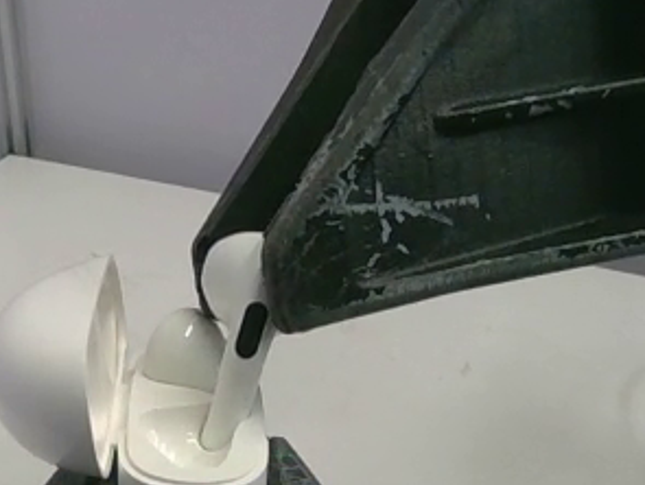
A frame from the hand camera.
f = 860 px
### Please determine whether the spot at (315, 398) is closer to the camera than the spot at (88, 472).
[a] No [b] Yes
a

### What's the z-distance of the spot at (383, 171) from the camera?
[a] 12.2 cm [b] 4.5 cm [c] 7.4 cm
a

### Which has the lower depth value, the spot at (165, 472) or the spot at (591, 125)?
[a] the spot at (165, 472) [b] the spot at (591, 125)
a

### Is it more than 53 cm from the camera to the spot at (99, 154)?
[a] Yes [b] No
a

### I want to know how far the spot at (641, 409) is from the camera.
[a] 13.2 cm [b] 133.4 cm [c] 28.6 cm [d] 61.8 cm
d

